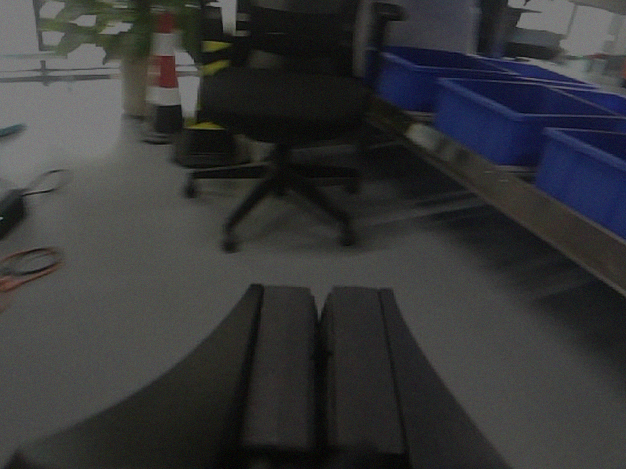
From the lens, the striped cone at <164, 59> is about 230cm away.
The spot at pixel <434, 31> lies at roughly 244cm from the camera.
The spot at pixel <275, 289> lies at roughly 12cm from the camera.
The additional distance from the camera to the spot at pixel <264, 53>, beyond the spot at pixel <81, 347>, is 72cm.
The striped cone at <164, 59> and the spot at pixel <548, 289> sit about 166cm from each other.
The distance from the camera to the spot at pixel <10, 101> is 261cm.
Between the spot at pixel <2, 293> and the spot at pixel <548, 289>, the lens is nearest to the spot at pixel <2, 293>.
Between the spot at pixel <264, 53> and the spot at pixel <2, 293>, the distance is 118cm.
